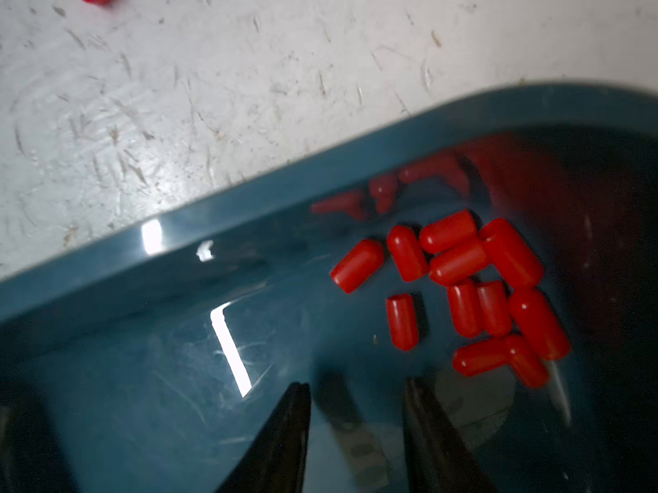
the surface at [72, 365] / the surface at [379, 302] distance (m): 0.12
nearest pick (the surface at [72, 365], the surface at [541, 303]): surface at [541, 303]
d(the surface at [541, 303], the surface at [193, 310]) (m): 0.13
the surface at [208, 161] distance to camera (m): 0.11
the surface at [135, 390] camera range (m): 0.11
